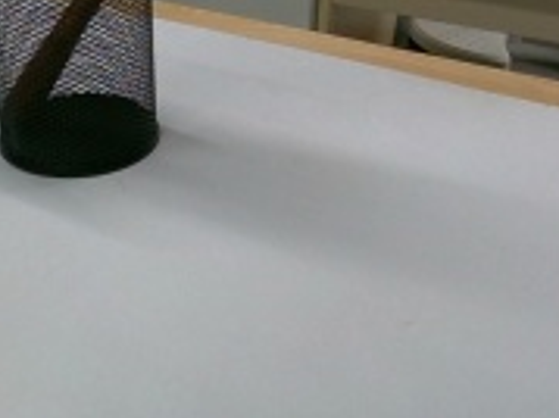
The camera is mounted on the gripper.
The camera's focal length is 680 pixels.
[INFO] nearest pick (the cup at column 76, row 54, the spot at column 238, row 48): The cup at column 76, row 54.
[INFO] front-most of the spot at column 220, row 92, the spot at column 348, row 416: The spot at column 348, row 416.
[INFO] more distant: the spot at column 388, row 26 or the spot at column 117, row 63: The spot at column 388, row 26.
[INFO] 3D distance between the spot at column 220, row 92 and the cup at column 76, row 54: 0.132 m.
